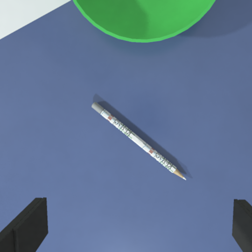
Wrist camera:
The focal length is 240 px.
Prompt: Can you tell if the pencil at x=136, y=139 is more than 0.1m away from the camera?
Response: Yes

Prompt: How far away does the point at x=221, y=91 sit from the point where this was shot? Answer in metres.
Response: 0.274m

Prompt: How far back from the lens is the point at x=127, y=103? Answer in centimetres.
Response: 28.6cm

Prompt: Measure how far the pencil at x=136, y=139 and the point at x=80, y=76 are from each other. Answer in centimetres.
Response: 10.0cm

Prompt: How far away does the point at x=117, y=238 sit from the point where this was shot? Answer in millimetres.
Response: 305mm

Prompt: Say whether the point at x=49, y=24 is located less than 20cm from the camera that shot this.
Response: No

